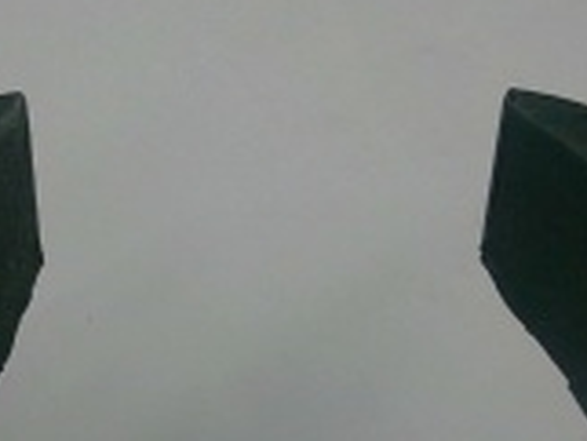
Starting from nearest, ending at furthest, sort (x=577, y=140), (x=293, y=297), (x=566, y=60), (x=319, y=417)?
1. (x=577, y=140)
2. (x=319, y=417)
3. (x=293, y=297)
4. (x=566, y=60)

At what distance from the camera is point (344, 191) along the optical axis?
0.755ft

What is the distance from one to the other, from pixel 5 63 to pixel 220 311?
12.2 cm

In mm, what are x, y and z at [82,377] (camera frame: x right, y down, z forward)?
(-49, 36, 181)

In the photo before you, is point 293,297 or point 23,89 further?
point 23,89

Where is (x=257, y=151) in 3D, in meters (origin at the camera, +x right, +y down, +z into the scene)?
(-0.011, -0.021, 0.237)

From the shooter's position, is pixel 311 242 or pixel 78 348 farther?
pixel 311 242

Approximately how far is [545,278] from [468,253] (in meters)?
0.12

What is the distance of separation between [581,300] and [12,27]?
23.3 centimetres

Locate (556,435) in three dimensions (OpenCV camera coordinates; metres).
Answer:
(0.058, 0.048, 0.185)

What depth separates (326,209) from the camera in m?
0.22

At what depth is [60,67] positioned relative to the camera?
25.5cm

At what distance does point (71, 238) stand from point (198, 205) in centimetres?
3.6

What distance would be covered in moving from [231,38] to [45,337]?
132 mm

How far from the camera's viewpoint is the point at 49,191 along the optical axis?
8.63 inches

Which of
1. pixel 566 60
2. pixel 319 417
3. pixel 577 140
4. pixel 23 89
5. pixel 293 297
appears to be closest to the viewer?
pixel 577 140

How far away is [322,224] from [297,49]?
0.263 ft

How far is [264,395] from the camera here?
184 millimetres

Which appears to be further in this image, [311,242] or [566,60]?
[566,60]

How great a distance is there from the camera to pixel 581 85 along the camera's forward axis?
0.27 metres

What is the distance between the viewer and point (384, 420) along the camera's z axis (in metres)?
0.18

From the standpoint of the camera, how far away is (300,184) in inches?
9.05

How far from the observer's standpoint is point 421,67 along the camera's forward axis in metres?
0.27
